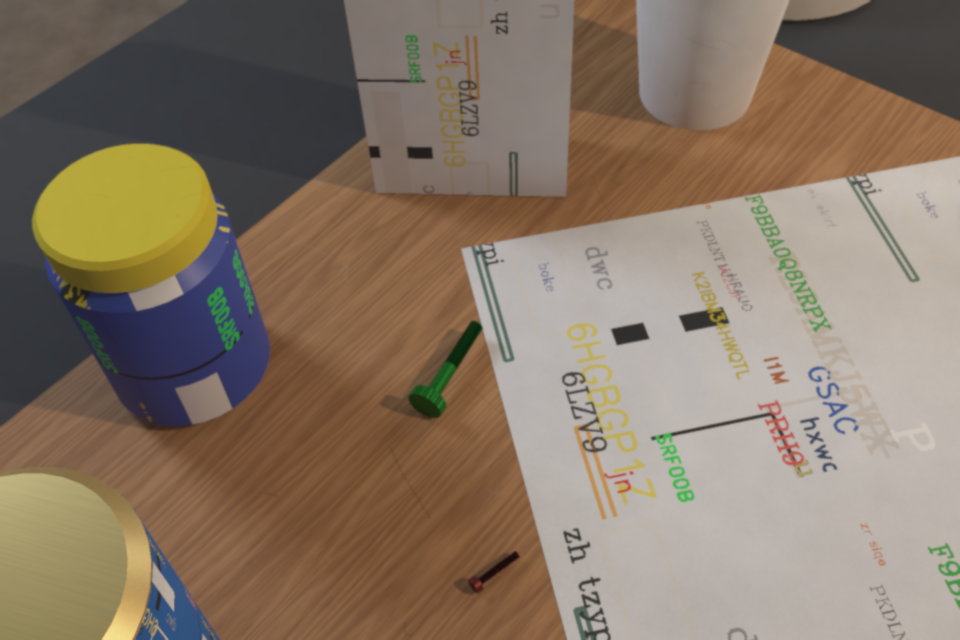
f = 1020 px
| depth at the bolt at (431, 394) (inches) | 15.0 |
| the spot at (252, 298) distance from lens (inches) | 15.0 |
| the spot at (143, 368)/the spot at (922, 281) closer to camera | spot at (143, 368) |
